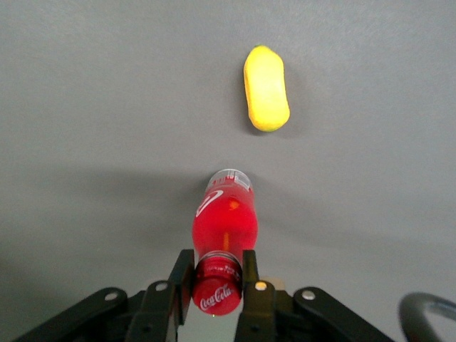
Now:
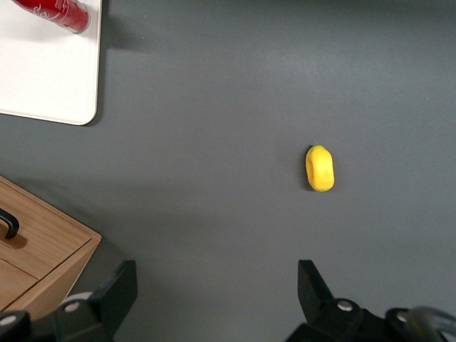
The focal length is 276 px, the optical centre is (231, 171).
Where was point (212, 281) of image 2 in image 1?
[111, 279]
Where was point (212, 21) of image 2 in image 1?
out of view
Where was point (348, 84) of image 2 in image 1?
out of view
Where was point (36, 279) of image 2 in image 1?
out of view
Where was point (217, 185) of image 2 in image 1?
[101, 123]
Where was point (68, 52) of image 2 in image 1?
out of view
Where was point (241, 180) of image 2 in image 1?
[139, 114]
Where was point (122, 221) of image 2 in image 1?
out of view
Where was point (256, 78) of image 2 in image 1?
out of view
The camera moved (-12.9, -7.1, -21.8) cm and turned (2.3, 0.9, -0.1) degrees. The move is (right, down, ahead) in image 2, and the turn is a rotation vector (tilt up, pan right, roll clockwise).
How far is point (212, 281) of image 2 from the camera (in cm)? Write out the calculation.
In image 1: (111, 279)
Lens distortion: small
Corrected for the turn = (111, 279) rotated by (-2.3, -0.9, 0.1) degrees = (104, 293)
Disparity in x = 104 - 212 = -108 px
Pixels from centre = 104 - 231 = -127 px
Depth = (focal length * move right - pixels from centre * move ahead) / disparity = (276 * (-12.9) - (-127) * (-21.8)) / (-108) = (-3560.4 - 2768.6) / (-108) = -6329 / (-108) = 58.6 cm
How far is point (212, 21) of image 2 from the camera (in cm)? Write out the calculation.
In image 1: out of view, so can't triangulate
Estimated depth ≈ 47.3 cm
